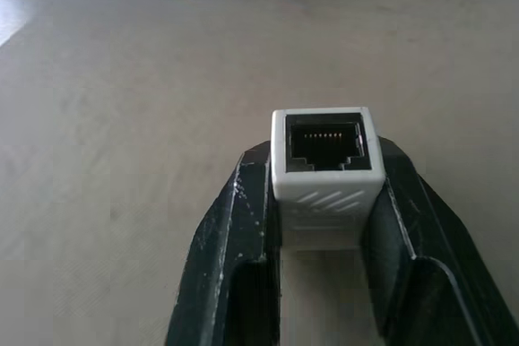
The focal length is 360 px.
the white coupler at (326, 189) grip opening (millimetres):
21
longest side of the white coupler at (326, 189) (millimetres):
32
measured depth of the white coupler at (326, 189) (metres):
0.069
